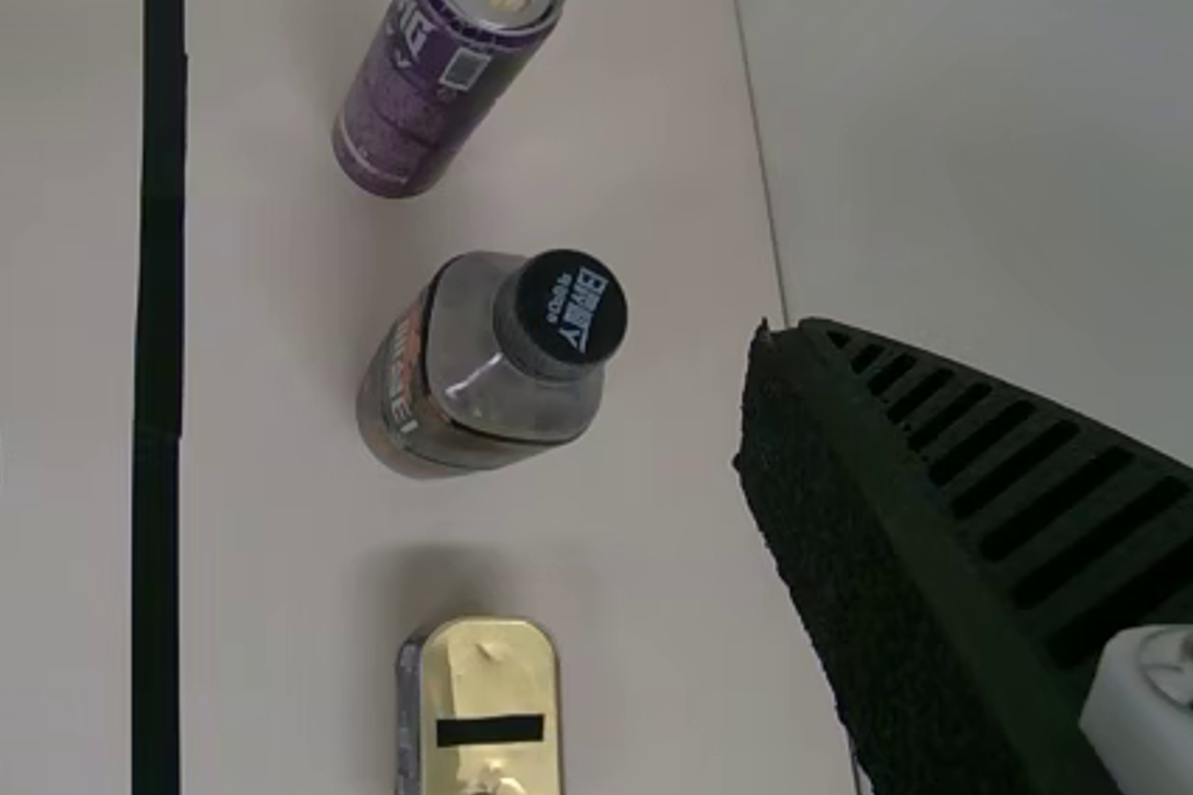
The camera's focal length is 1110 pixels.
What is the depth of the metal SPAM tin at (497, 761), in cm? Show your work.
True size ≈ 6.2 cm
Opposite edges: (399, 761), (561, 761)
Size in the image = 561 - 399 = 162 px
Distance from the camera = focal length · true size / size in the image = 1110 · 6.2 / 162 = 42.5 cm
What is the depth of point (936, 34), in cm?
48.0
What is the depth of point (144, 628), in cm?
43.0
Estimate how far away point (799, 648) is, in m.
0.513
